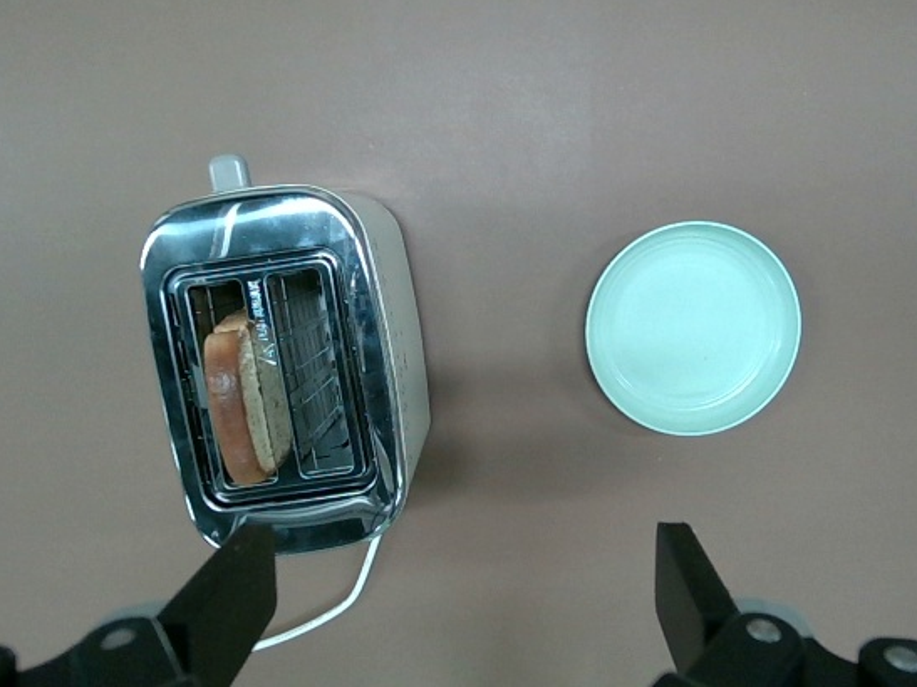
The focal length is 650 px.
**Question:** Should a hand pushing the toaster toward the gripper rest on its right side, camera's view?
(A) no
(B) yes
**Answer:** A

**Question:** Would the centre of the photo get closer to the toaster if the toaster were nudged slightly rightward?
(A) yes
(B) no
**Answer:** A

